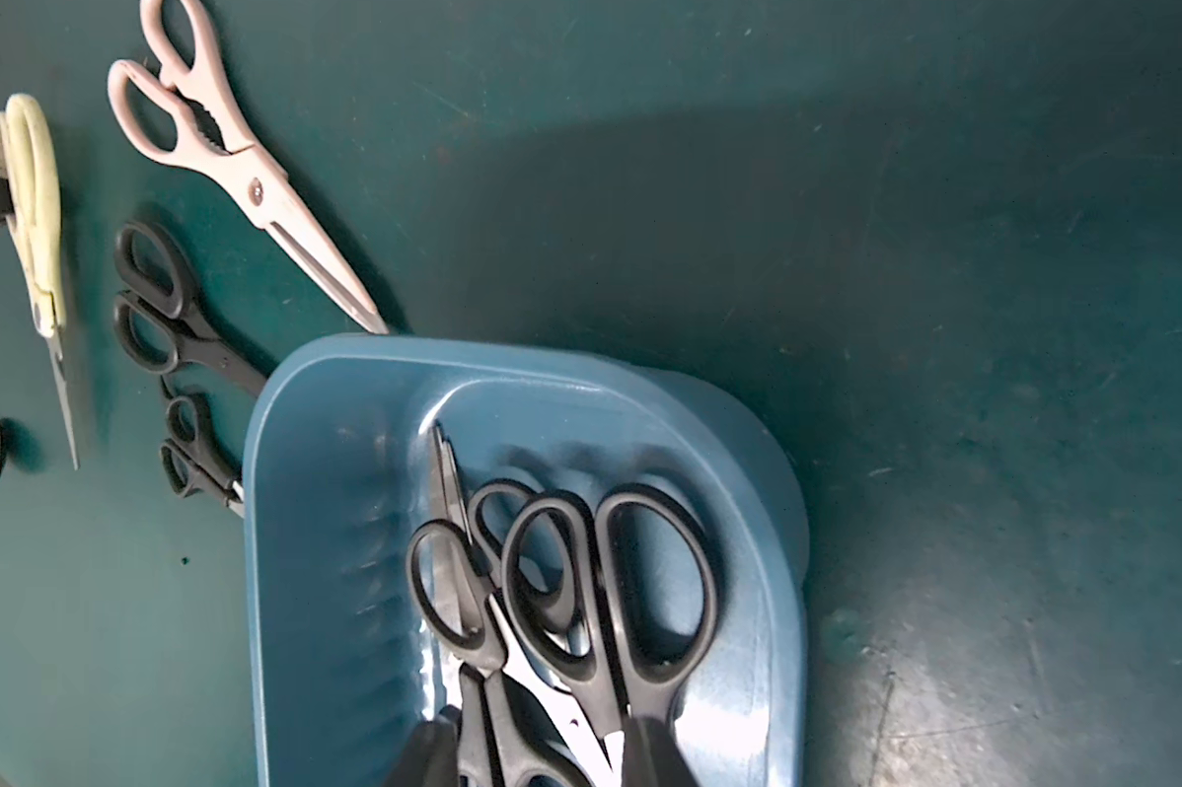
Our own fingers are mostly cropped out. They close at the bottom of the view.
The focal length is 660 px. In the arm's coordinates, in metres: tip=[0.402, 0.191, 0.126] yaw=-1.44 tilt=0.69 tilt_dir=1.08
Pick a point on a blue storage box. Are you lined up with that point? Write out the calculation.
Blue storage box: at (333, 632)
Where the gripper would land if it went straight down: (739, 550)
Gap right in the picture ≈ -0.132 m
Gap up in the picture ≈ -0.042 m
Picture right, in the arm's axes = (cos(yaw), sin(yaw)) = (cos(-1.44), sin(-1.44)) = (0.130, -0.991)
Picture up, in the arm's axes = (-sin(yaw), cos(yaw)) = (0.991, 0.130)
Move = gap right * picture right + gap up * picture up = -0.132 * (0.130, -0.991) + (-0.042) * (0.991, 0.130) = (-0.059, 0.125) m
New position = tip + move = (0.402, 0.191) + (-0.059, 0.125) = (0.343, 0.316) m
Distance to move = sqrt((-0.059)^2 + 0.125^2) = 0.138 m
Lined up (within 0.02 m)? 0.138 >= 0.02, so no
